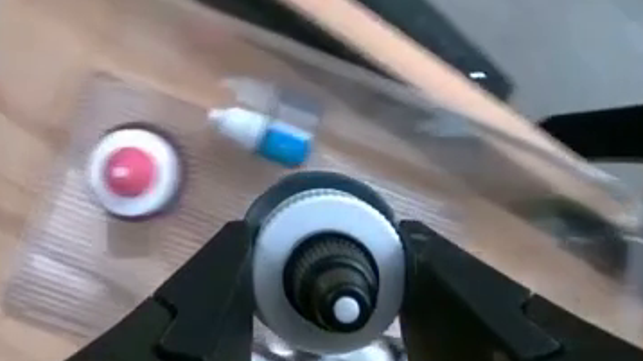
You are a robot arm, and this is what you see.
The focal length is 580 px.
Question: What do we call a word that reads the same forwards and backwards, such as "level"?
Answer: A word that reads the same in both directions is called a palindrome.

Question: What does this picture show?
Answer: A robot's black gripper jaws are around a round black and pale grey object with a white tip, above a clear ridged tray holding a red-and-white round item and a small white-and-blue item on a wooden surface.

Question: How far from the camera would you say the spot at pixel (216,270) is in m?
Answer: 0.08 m

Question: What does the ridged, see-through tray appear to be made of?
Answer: Clear plastic

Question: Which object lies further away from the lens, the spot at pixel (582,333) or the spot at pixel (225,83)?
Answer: the spot at pixel (225,83)

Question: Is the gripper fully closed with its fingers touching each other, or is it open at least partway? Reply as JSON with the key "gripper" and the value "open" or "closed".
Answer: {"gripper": "open"}

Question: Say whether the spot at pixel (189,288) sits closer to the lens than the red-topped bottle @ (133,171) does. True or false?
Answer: true

